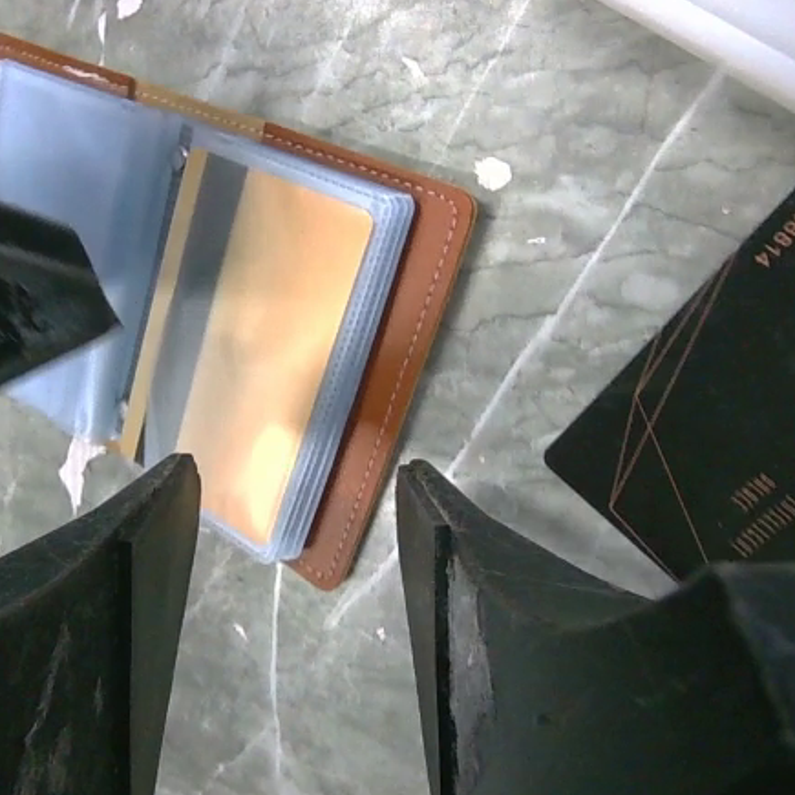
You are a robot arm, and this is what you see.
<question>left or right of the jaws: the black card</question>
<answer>Right.</answer>
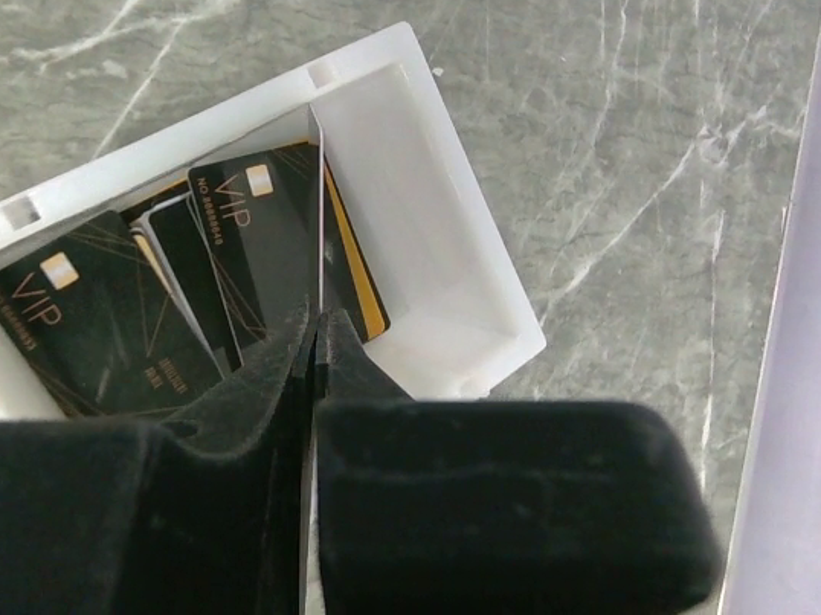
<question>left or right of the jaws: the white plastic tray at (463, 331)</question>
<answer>Right.</answer>
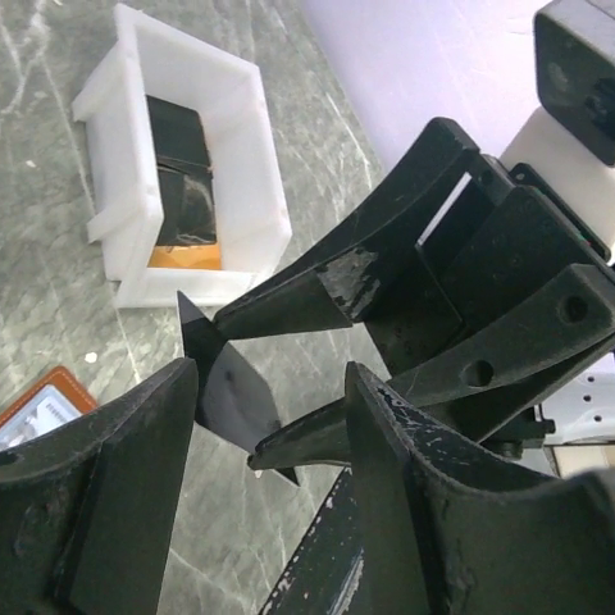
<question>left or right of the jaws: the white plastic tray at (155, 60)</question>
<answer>Left.</answer>
